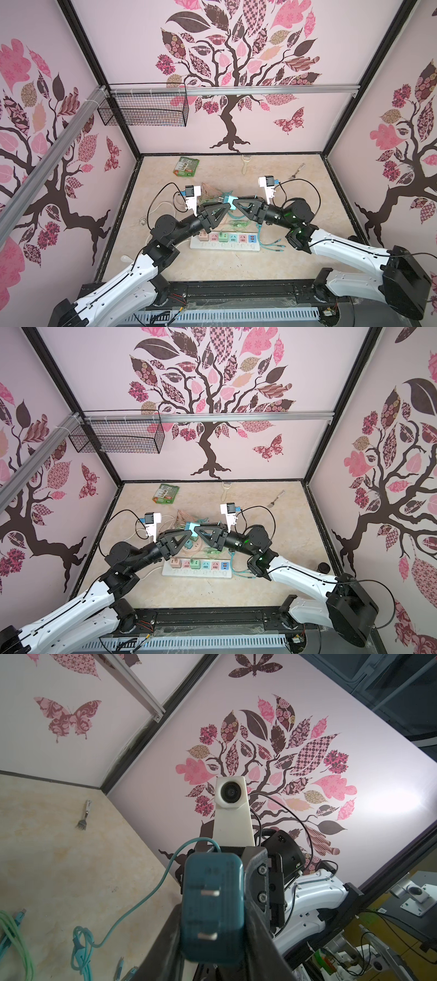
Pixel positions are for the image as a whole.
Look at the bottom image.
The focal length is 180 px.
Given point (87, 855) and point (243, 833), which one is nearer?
point (243, 833)

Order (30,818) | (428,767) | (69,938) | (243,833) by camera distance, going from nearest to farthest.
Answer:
1. (243,833)
2. (69,938)
3. (30,818)
4. (428,767)

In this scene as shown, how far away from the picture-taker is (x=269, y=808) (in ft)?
2.425

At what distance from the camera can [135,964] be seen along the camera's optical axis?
393 mm

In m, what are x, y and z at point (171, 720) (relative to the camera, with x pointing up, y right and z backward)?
(0.412, -0.214, -0.805)

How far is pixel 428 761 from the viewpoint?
64.4 cm

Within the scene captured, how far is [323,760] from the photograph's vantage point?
2.301 feet

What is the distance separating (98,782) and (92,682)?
0.401 meters

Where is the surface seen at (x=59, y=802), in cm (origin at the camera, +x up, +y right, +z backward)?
(4.2, -49.1, -54.2)

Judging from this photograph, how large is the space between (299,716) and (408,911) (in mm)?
725

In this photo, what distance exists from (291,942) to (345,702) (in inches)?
30.58

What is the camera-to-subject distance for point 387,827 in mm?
670

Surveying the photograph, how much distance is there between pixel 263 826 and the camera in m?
0.745

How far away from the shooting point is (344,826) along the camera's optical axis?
0.695m

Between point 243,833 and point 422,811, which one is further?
point 422,811

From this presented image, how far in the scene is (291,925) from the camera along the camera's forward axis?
1.375 feet

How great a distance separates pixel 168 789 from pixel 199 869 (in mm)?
773
